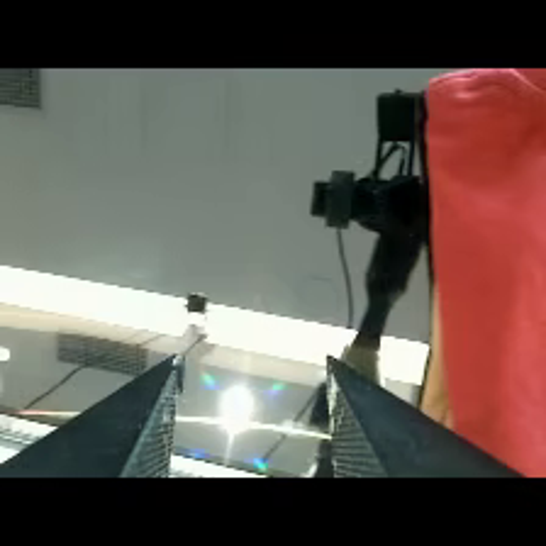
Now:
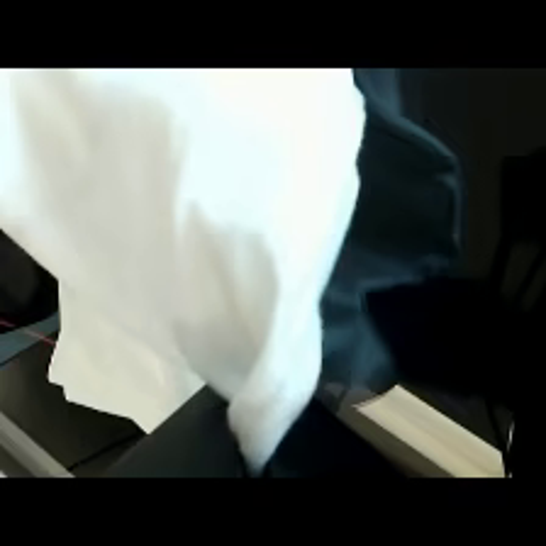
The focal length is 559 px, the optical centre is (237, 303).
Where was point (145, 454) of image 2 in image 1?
on the gripper
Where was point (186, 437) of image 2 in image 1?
on the gripper
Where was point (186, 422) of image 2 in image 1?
on the gripper
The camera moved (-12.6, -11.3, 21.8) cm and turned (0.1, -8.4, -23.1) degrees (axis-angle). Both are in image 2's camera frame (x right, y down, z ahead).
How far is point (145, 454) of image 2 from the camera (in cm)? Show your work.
In image 1: it moves with the camera, so can't triangulate
Depth ≈ 10.5 cm
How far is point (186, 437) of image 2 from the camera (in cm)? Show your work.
In image 1: it moves with the camera, so can't triangulate
Depth ≈ 11.3 cm
